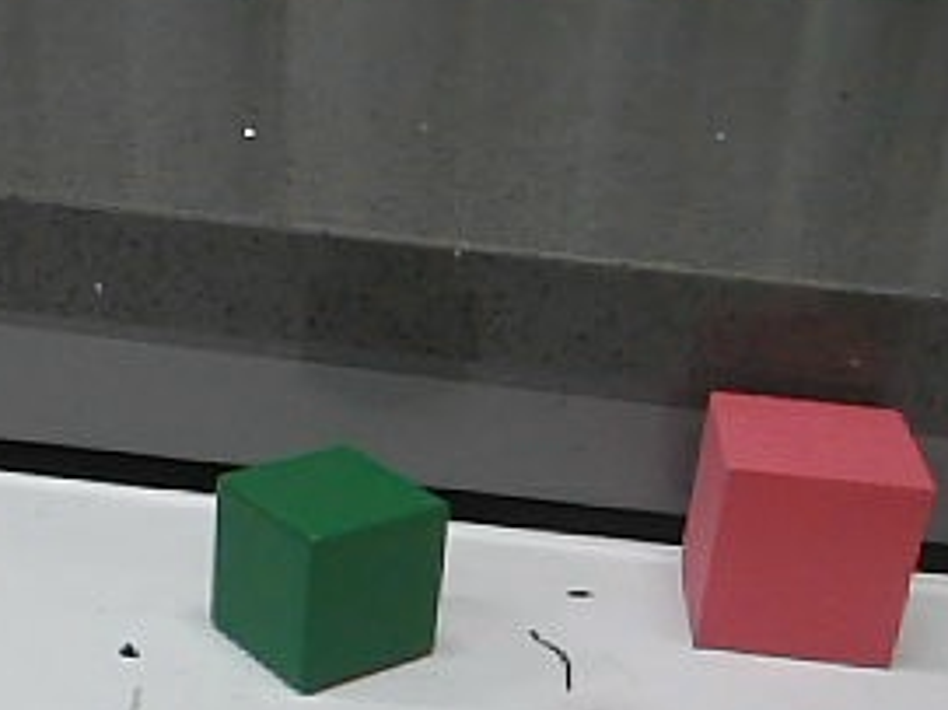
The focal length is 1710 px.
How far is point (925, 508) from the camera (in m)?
0.49
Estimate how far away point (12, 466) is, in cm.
59.9
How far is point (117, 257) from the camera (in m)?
0.56
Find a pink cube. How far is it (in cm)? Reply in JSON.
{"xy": [813, 491], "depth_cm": 49.3}
